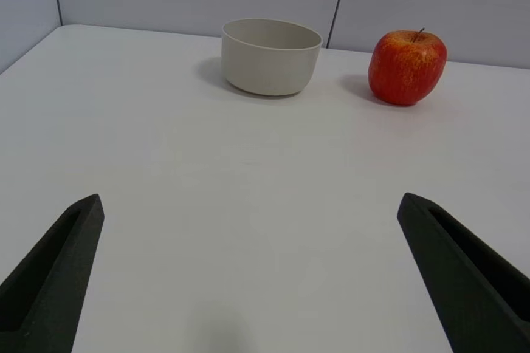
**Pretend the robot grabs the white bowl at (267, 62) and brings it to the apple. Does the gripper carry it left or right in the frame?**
right

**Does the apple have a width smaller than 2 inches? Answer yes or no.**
No

